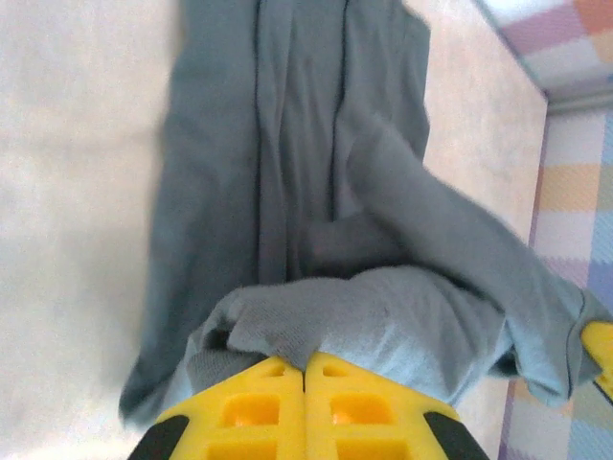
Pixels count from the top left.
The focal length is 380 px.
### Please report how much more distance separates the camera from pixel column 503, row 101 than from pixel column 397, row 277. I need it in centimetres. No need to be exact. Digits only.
40

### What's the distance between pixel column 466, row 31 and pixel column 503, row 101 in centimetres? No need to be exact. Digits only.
13

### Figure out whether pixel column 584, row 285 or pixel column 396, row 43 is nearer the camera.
pixel column 396, row 43

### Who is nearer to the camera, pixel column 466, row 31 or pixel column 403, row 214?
pixel column 403, row 214

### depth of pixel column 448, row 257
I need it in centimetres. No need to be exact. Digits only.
18

